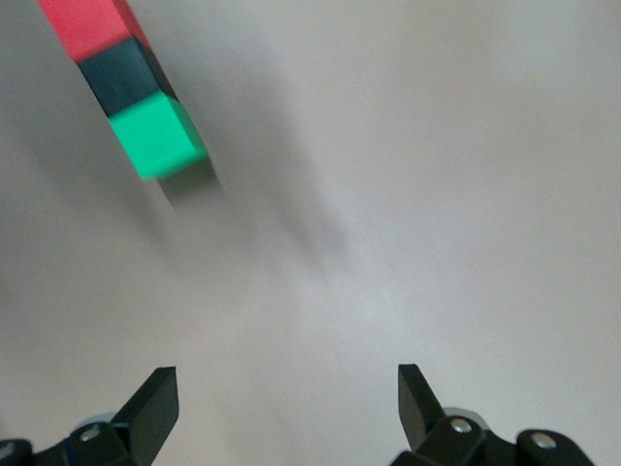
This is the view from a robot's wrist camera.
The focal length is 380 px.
Looking at this photo, is the surface at (259, 216) or the surface at (99, 78) farther from where the picture was taken?
Answer:
surface at (259, 216)
Judging from the image, how far is the surface at (473, 65) from the surface at (99, 78) (millimetres)? Number only.
Answer:
227
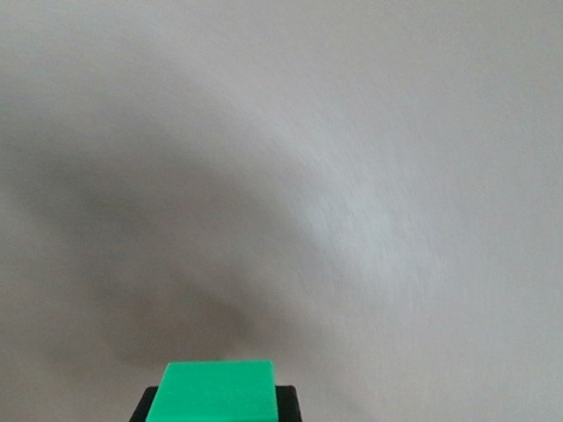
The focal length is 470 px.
Judging from the image, how far is the surface at (336, 34) from the surface at (181, 421) (millimetres)? Number only.
Answer:
163
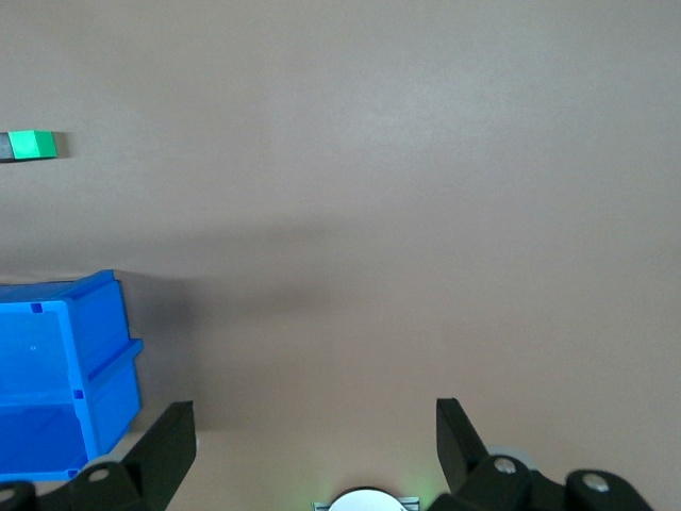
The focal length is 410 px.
Judging from the image, how far is the surface at (144, 350) from the surface at (623, 51) (millimetres)? Number only.
Answer:
821
